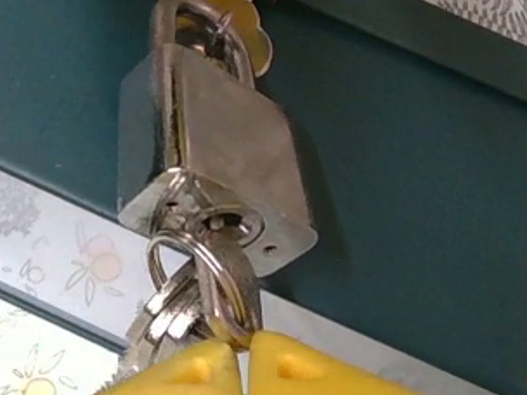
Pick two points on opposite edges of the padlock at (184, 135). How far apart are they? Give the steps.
True size ≈ 2.9 cm
Endpoints: (120, 135), (292, 135)
Apparent size = 292 - 120 = 172 px
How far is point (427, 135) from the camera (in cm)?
13.7
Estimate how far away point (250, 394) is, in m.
0.074
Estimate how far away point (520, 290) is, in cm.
12.4
